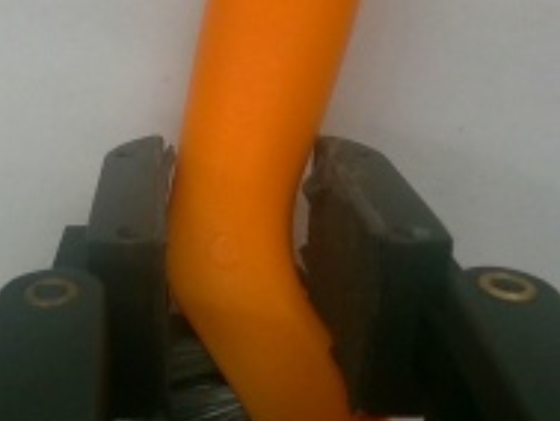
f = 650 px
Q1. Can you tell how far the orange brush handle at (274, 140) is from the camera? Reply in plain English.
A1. Depth: 0.089 metres.

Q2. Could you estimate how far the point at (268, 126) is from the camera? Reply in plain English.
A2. 0.089 metres, roughly.

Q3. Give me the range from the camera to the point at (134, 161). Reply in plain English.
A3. Roughly 0.091 metres from the viewpoint.

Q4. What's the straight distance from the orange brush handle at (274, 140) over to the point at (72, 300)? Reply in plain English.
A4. I'd say 0.036 metres.

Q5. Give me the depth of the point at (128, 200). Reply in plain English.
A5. I'd estimate 0.081 metres.

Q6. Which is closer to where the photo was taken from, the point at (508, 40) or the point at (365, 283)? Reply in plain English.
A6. Going with the point at (365, 283).

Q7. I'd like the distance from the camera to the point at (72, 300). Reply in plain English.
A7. It's roughly 0.067 metres from the lens.

